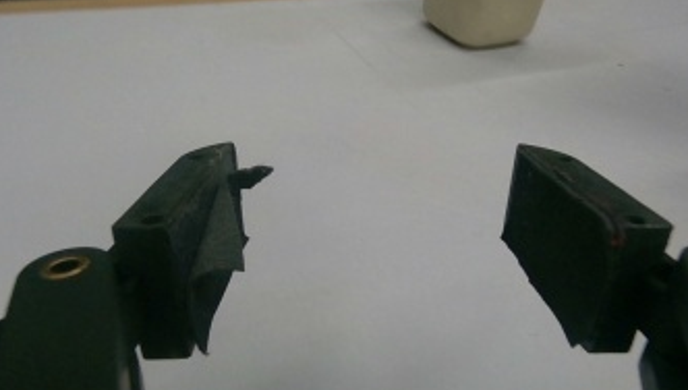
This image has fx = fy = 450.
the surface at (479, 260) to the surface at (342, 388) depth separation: 50 millimetres
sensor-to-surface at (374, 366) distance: 159 millimetres
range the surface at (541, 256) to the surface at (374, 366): 87 millimetres
